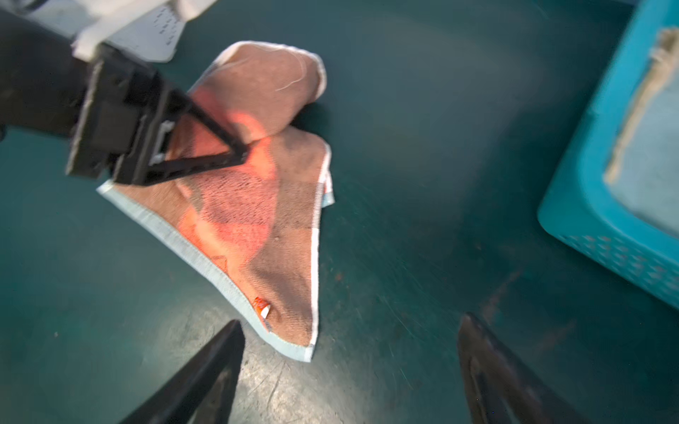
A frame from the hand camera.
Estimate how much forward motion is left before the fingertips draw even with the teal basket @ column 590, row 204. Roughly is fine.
~2 inches

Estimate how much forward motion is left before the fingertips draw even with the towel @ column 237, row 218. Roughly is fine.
~6 inches

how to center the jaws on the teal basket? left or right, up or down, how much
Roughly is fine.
right: 5 inches, up: 1 inch

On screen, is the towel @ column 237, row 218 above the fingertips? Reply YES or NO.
YES

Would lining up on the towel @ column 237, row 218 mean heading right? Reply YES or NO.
NO

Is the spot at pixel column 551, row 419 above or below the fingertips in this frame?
below

